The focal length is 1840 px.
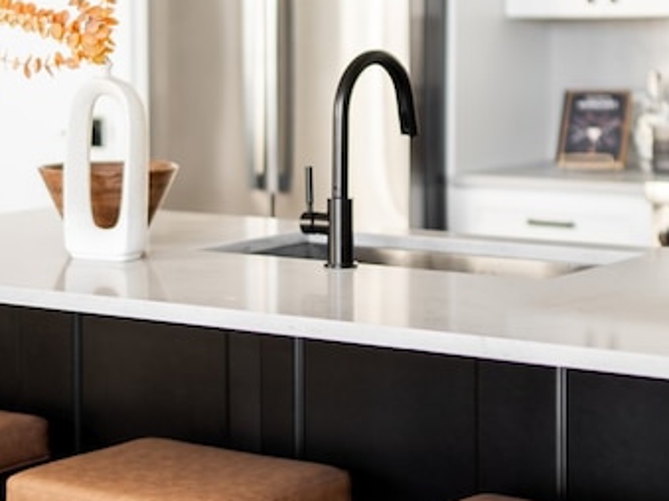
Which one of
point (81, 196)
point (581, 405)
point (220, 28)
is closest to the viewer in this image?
point (581, 405)

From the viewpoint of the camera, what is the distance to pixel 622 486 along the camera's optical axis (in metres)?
2.88

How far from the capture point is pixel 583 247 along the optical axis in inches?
140

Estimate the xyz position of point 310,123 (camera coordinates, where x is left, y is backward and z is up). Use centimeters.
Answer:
(7, -537, 37)

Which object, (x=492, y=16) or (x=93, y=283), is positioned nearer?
(x=93, y=283)

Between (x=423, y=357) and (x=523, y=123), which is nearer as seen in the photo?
(x=423, y=357)

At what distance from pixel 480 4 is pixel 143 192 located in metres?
2.23

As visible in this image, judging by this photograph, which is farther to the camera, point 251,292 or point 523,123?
point 523,123

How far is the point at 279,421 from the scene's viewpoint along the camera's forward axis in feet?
10.6

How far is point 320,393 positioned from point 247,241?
2.14ft

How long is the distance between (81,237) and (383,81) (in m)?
1.91

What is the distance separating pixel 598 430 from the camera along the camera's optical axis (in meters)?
2.90

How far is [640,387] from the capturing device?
112 inches

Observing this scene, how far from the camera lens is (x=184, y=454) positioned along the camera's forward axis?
10.1 feet

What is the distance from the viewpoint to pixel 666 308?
2.82m

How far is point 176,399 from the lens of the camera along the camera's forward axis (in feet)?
11.0

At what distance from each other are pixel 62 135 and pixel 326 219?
9.22 ft

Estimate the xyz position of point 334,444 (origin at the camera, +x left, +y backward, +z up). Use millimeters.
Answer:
(0, -3168, -334)

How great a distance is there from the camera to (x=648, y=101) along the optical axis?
5.66 meters

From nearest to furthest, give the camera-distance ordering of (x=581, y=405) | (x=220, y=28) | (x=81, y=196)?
(x=581, y=405)
(x=81, y=196)
(x=220, y=28)

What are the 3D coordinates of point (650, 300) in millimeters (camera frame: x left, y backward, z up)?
(-496, -2901, -79)

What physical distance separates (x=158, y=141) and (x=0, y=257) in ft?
7.14

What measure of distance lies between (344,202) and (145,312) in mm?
503
